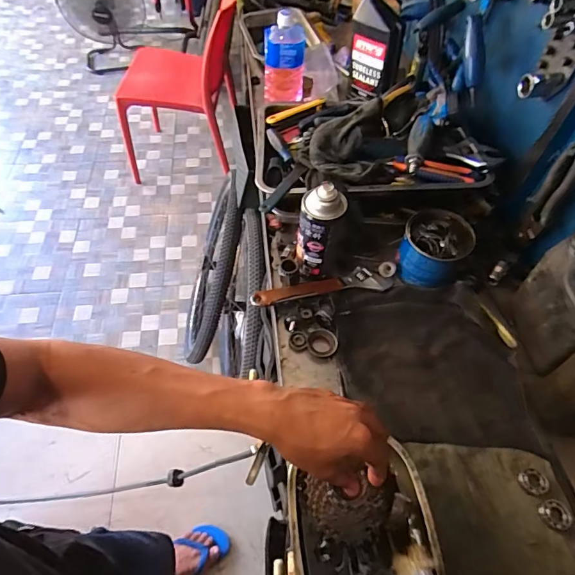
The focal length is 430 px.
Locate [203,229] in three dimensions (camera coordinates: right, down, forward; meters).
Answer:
(-0.382, -0.265, 1.908)

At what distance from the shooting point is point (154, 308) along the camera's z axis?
1.712 metres

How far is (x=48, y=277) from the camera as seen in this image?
172.2cm

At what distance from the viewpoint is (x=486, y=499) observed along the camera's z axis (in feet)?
1.782

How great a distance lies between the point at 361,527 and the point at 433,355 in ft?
0.862

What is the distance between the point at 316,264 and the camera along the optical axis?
67.1 cm

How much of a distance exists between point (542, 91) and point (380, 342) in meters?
0.437

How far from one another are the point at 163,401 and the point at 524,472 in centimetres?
45.5

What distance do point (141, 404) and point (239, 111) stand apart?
990mm

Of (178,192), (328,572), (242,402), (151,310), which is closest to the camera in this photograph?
(242,402)

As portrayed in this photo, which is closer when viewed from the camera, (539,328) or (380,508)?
(380,508)

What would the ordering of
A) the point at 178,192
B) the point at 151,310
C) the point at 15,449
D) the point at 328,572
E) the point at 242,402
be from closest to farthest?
the point at 242,402
the point at 328,572
the point at 15,449
the point at 151,310
the point at 178,192

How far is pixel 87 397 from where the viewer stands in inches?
15.19

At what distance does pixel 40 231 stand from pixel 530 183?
6.317 feet

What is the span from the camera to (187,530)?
1261mm

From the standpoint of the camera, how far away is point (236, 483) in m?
1.312

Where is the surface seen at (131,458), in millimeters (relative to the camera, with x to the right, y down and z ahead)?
(-499, 542, 1366)

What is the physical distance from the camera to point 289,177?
0.726m

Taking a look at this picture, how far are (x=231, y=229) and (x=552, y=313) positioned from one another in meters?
0.848

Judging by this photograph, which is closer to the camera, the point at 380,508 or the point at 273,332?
the point at 380,508

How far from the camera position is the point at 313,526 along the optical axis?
50.6 cm

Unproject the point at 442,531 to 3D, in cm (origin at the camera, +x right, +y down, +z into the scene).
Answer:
(17.8, 28.2, 52.4)

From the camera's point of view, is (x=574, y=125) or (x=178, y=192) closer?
(x=574, y=125)
